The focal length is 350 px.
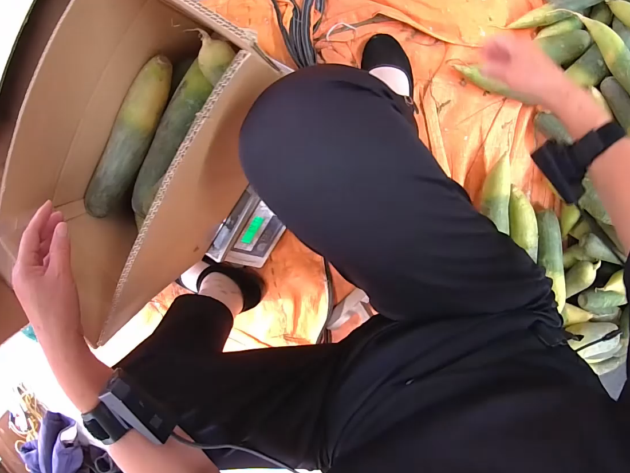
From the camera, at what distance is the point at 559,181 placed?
0.974 ft

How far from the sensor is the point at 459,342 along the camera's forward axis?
289 mm

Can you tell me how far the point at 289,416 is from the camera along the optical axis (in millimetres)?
358

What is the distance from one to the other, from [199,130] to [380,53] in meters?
0.439

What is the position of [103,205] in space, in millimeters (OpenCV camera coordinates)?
(-310, -47, 447)

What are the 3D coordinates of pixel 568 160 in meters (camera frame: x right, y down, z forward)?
(0.248, -0.079, 0.278)

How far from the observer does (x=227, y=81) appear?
0.225 m

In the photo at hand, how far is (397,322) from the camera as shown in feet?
1.122

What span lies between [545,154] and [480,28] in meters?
0.413

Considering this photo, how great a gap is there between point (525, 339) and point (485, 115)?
1.527ft

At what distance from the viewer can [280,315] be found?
2.388ft

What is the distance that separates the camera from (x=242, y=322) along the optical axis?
2.505 ft

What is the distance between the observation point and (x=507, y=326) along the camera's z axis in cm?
29.5

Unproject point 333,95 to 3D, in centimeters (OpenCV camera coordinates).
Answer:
(1.0, -9.3, 21.9)

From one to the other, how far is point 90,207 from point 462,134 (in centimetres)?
64.0

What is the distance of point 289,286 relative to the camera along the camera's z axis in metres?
0.703
